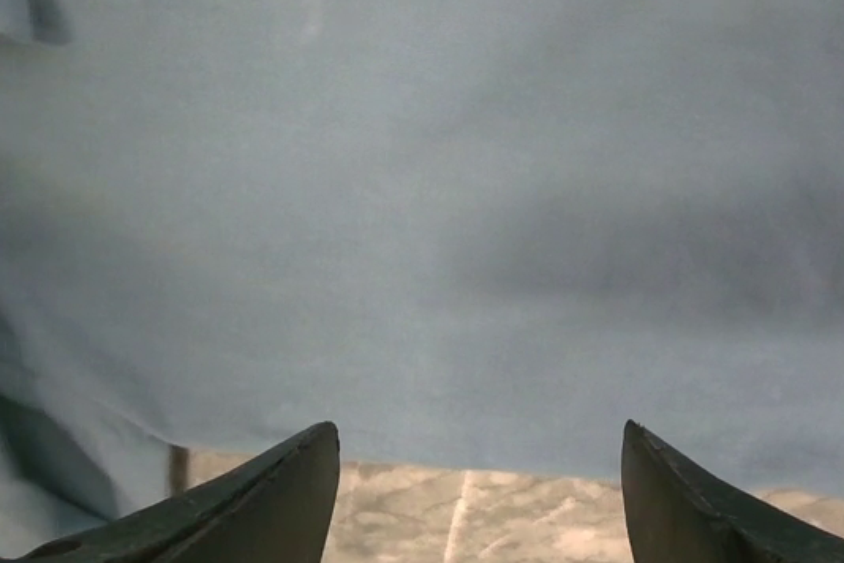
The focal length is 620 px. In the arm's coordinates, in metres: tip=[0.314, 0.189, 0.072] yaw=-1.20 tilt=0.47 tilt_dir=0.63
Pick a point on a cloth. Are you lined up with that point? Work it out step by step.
Cloth: at (471, 225)
Where the gripper would land: (508, 346)
Error right in the picture ≈ -0.011 m
Error up in the picture ≈ 0.039 m
Picture right, in the arm's axes = (cos(yaw), sin(yaw)) = (cos(-1.20), sin(-1.20)) = (0.362, -0.932)
Picture up, in the arm's axes = (-sin(yaw), cos(yaw)) = (0.932, 0.362)
Move = error right × picture right + error up × picture up = -0.011 × (0.362, -0.932) + 0.039 × (0.932, 0.362) = (0.032, 0.024) m
New position = tip + move = (0.314, 0.189) + (0.032, 0.024) = (0.346, 0.213) m
Length of the move = √(0.032² + 0.024²) = 0.040 m
Lined up (within 0.02 m)? 0.040 ≥ 0.02, so no
